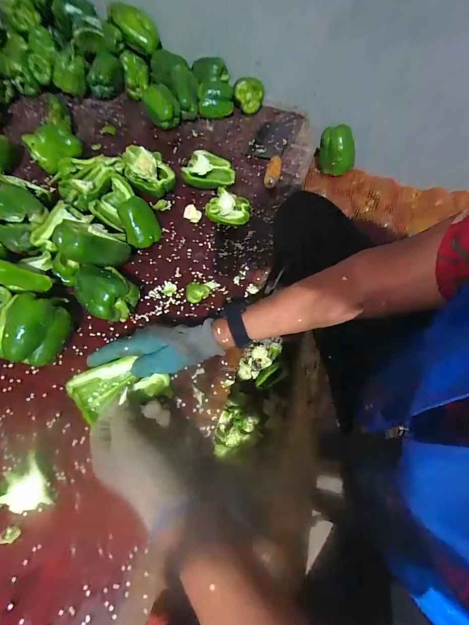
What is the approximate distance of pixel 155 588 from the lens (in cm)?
30.2

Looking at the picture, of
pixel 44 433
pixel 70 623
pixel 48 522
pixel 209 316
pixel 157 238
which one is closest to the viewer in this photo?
pixel 70 623

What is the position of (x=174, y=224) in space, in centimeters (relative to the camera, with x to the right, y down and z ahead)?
(-11.9, -17.1, 59.1)

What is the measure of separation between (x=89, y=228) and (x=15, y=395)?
0.910 feet

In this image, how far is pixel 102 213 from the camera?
1.847 feet

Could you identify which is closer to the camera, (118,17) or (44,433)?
(44,433)

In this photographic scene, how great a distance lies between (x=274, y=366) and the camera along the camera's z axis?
30.09 inches

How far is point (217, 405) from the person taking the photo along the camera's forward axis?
1.356 ft

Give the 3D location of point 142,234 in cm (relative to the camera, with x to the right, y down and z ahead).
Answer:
(-16.6, -13.6, 53.3)

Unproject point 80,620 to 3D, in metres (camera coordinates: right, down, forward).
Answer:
(-0.165, 0.329, 0.288)

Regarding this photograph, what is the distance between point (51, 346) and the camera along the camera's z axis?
16.08 inches

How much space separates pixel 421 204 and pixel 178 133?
0.633m

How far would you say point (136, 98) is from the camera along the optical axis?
2.475ft

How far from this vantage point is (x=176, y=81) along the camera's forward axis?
665 mm

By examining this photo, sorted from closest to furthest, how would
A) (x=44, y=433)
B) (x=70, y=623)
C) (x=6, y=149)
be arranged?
(x=70, y=623), (x=44, y=433), (x=6, y=149)

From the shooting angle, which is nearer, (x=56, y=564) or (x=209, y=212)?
(x=56, y=564)

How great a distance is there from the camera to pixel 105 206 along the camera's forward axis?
574 mm

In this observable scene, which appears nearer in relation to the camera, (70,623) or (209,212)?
(70,623)

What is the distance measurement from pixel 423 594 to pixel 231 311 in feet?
1.336

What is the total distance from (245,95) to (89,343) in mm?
672

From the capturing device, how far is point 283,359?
0.766m

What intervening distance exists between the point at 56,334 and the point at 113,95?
63.3cm

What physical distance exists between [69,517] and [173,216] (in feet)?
1.706
